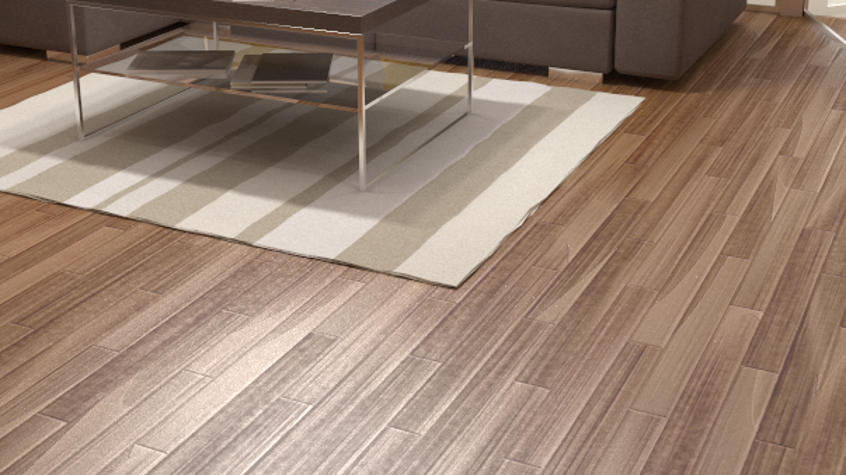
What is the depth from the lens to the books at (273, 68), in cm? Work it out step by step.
Edges: (235, 70), (315, 71)
Real size across the line of sight ≈ 26.6 cm
Size in pixels = √((315 - 235)² + (71 - 70)²) = 80 px
Focal length ≈ 1240 px
Depth = focal length · real size / size in pixels = 1240 · 26.6 / 80 = 412.3 cm
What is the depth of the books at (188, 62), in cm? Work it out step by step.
Edges: (129, 65), (232, 65)
Real size across the line of sight ≈ 34.9 cm
Size in pixels = 232 - 129 = 103 px
Depth = focal length · real size / size in pixels = 1240 · 34.9 / 103 = 420.2 cm
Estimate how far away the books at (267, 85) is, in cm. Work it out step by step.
Edges: (230, 85), (311, 85)
Real size across the line of sight ≈ 26.9 cm
Size in pixels = 311 - 230 = 81 px
Depth = focal length · real size / size in pixels = 1240 · 26.9 / 81 = 411.8 cm
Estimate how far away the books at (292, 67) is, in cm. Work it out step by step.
Edges: (256, 68), (329, 69)
Real size across the line of sight ≈ 24.3 cm
Size in pixels = √((329 - 256)² + (69 - 68)²) = 73 px
Depth = focal length · real size / size in pixels = 1240 · 24.3 / 73 = 412.8 cm
